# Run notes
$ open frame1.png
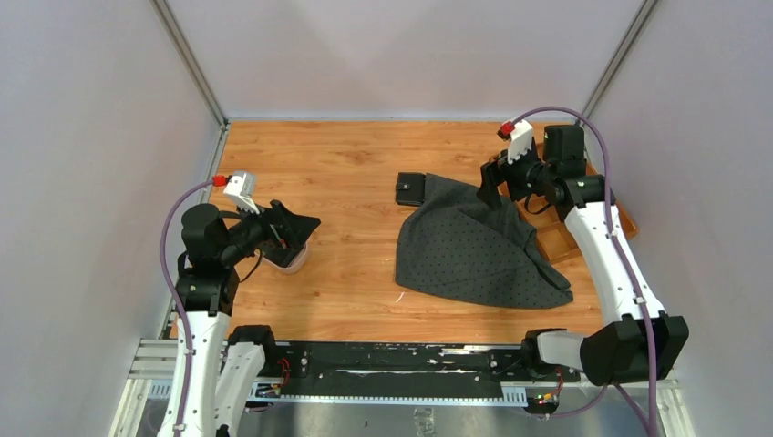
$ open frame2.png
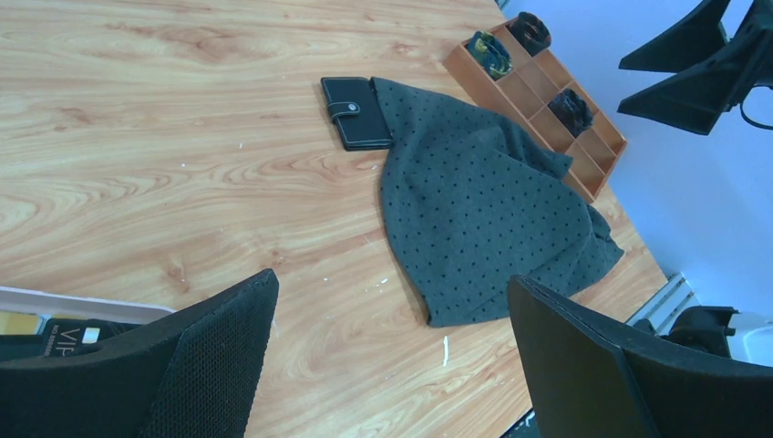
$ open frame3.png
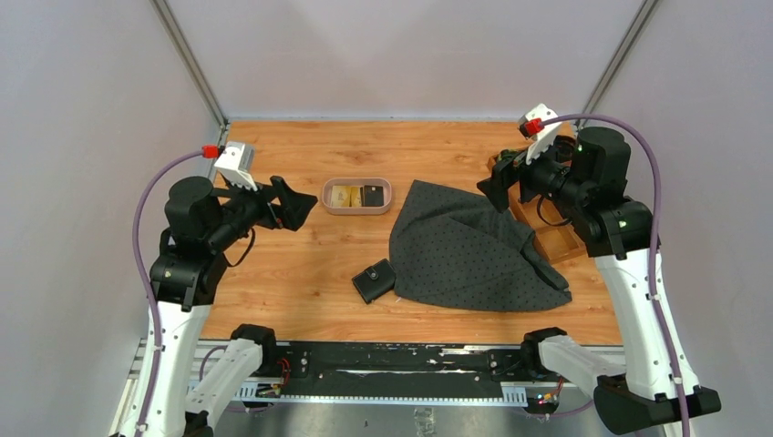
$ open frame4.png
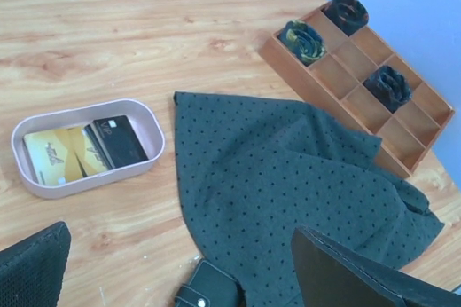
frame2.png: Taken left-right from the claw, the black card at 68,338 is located 235 mm left.
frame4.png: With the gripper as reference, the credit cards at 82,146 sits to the left.
